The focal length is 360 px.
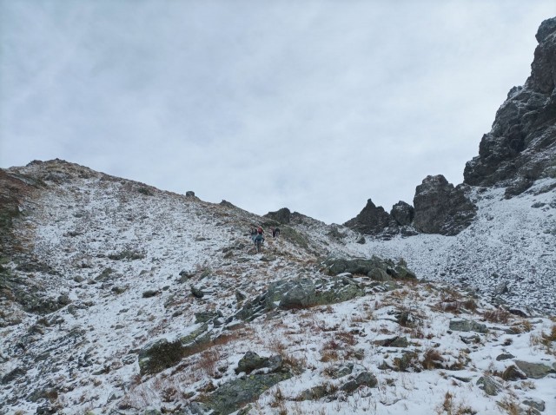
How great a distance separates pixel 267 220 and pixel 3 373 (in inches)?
1507

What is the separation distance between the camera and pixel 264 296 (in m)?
17.2

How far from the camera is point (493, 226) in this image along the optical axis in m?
48.0

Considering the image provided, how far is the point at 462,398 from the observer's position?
6418mm

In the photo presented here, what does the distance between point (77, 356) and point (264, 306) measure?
27.6 ft

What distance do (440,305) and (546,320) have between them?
10.4 ft

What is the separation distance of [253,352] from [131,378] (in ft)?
18.4

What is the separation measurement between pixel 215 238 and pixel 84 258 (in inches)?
440

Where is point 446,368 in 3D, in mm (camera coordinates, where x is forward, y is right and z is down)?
(7973, 3702, 3531)

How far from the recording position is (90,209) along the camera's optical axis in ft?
131

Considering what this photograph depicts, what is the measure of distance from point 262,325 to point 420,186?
6172 centimetres

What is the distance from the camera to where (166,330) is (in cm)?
1700

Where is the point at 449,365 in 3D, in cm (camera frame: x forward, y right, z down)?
(800, 377, 349)

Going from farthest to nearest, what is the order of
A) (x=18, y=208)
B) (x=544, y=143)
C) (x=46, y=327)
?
(x=544, y=143) > (x=18, y=208) > (x=46, y=327)

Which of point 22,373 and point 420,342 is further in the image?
point 22,373

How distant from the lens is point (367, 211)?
76.4 meters

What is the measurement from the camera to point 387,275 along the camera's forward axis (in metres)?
18.5

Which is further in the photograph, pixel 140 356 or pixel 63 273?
pixel 63 273

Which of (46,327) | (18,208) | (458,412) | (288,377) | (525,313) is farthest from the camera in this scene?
(18,208)

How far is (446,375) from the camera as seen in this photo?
7527mm

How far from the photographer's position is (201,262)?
27.9 meters

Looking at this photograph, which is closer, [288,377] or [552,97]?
[288,377]

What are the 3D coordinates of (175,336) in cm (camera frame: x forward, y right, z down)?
(1545, -433, 548)
